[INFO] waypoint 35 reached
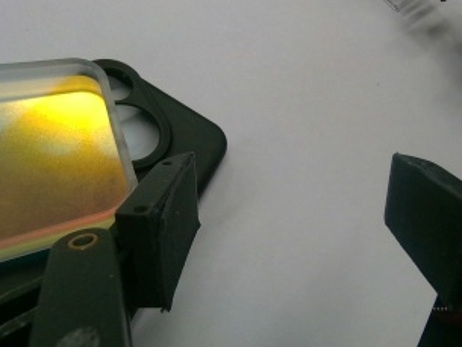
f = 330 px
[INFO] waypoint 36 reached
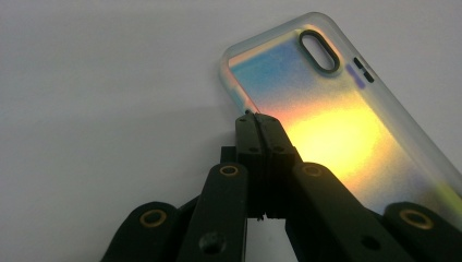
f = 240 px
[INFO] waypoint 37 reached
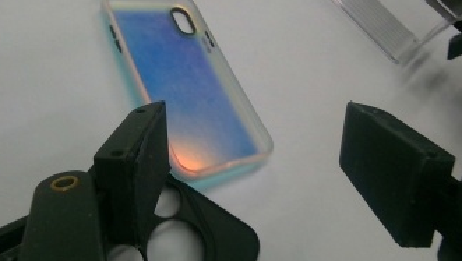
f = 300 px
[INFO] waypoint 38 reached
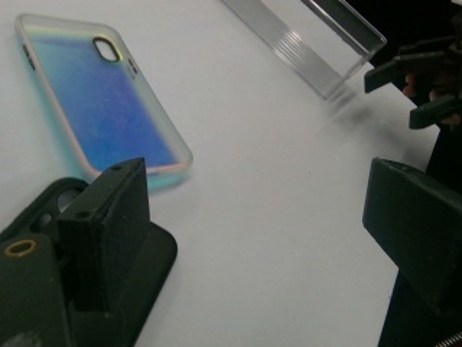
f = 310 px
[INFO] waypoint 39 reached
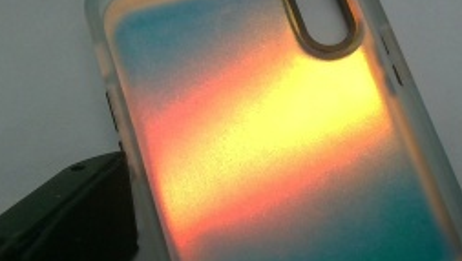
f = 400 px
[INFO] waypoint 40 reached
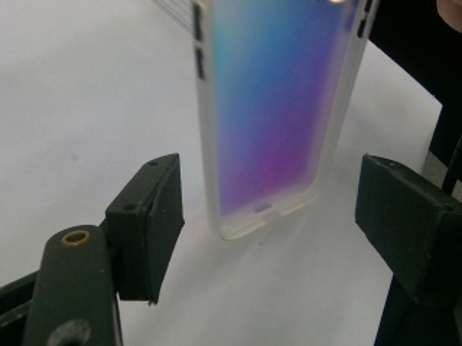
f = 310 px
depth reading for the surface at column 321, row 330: 9 inches.
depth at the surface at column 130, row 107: 9 inches.
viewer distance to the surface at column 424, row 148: 15 inches.
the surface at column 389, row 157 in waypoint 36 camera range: 7 inches.
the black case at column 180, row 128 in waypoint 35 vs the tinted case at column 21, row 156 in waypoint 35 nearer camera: The tinted case.
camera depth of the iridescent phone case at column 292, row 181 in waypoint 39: 4 inches.
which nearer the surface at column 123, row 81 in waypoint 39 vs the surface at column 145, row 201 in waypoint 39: The surface at column 145, row 201 in waypoint 39.
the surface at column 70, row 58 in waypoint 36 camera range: 6 inches.
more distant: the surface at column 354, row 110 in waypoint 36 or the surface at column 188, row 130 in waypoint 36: The surface at column 354, row 110 in waypoint 36.
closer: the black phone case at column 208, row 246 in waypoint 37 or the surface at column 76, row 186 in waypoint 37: The surface at column 76, row 186 in waypoint 37.
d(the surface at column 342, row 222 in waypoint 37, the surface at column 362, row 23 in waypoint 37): 10 inches.
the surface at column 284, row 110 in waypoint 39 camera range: 4 inches.
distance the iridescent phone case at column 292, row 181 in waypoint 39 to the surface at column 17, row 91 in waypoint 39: 3 inches.
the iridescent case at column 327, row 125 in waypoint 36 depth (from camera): 6 inches.
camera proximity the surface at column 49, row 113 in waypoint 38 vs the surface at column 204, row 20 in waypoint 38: The surface at column 49, row 113 in waypoint 38.
